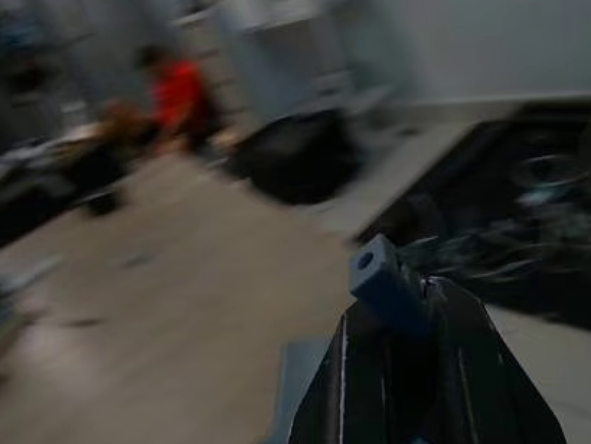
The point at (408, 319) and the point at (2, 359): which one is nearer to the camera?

The point at (408, 319)

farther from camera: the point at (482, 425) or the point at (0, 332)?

The point at (0, 332)

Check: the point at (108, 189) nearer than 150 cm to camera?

Yes

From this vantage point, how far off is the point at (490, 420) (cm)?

6.8 cm

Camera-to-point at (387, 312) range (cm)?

8.3 cm

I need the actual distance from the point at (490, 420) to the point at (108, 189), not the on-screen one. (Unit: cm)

80.8 cm

